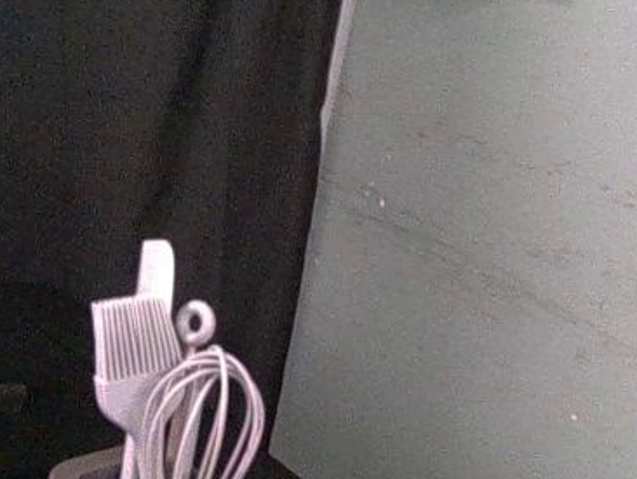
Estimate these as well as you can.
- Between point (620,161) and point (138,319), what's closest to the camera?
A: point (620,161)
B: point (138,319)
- B
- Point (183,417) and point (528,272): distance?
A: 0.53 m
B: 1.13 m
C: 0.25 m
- A
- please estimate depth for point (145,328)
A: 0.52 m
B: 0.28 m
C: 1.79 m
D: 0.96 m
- B
